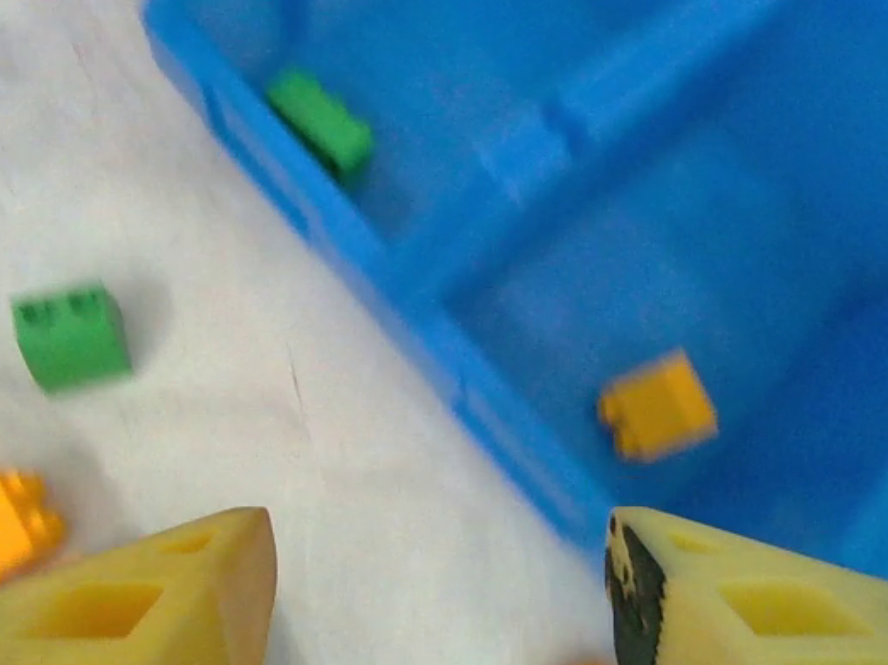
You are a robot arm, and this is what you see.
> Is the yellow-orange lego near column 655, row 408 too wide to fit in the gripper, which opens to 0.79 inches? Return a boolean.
true
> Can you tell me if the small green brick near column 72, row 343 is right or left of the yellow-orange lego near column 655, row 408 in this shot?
left
